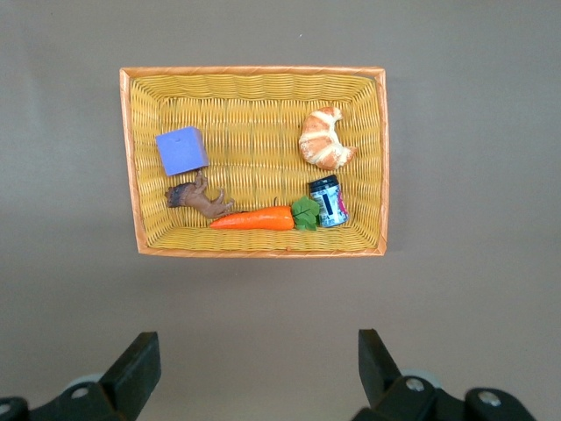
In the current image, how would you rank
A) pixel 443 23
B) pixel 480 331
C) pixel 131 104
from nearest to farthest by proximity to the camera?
pixel 131 104
pixel 443 23
pixel 480 331

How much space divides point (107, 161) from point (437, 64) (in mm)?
568

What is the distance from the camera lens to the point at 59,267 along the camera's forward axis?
584mm

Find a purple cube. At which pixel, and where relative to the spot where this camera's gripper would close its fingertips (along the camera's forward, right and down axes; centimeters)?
(181, 150), offset (33.9, -13.9, -15.1)

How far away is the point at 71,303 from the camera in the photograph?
23.29 inches

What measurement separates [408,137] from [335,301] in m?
0.305

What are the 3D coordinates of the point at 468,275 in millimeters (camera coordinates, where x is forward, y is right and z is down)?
(590, 325, 112)

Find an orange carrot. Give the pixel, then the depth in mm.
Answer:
(257, 218), 554 mm

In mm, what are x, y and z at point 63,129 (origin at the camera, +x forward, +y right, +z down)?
(559, -365, -137)

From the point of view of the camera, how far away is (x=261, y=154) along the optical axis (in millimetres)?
562

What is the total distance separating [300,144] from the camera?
53.1cm

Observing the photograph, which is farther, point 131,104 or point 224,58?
point 224,58

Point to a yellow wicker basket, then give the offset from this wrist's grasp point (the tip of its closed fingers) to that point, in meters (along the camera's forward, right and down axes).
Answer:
(254, 250), offset (0.369, -0.033, 0.001)

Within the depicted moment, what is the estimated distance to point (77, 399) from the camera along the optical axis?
10.0 cm

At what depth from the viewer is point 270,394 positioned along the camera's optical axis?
613mm

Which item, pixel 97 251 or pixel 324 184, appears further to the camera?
pixel 97 251

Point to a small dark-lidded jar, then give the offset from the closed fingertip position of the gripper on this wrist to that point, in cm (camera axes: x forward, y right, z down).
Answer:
(329, 200), offset (37.2, 8.4, -7.8)

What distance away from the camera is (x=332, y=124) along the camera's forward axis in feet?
1.728

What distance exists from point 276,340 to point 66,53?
1.957 feet

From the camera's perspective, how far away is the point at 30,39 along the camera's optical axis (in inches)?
21.34

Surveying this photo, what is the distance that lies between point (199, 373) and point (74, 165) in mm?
421

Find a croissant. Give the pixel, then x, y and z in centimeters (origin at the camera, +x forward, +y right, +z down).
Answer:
(324,139), at (52.2, 6.5, -11.2)
